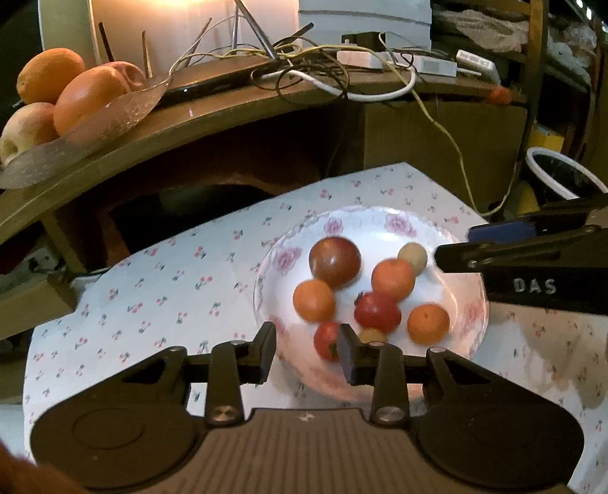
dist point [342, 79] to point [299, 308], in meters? 0.266m.
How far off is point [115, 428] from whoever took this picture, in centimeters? 4.3cm.
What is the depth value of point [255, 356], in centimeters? 11.1cm.
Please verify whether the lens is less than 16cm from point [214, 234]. Nope.
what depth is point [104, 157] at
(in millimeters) 201mm.
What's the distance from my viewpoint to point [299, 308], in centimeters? 20.3cm.
